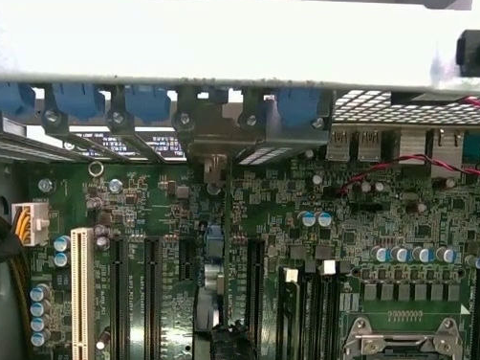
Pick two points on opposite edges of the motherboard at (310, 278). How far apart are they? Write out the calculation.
Physical span ≈ 27.4 cm
Endpoints: (32, 269), (476, 284)
Apparent span = √((476 − 32)² + (284 − 269)²) = 444 px
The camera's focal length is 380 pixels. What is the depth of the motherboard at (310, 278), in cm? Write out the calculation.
Depth = focal length × physical span ÷ apparent span = 380 × 27.4 ÷ 444 = 23.5 cm
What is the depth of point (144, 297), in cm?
22.8
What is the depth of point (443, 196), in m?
0.228
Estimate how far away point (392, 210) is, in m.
0.228
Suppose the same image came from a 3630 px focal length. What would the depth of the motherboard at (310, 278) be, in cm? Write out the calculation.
Depth = focal length × physical span ÷ apparent span = 3630 × 27.4 ÷ 444 = 224.0 cm
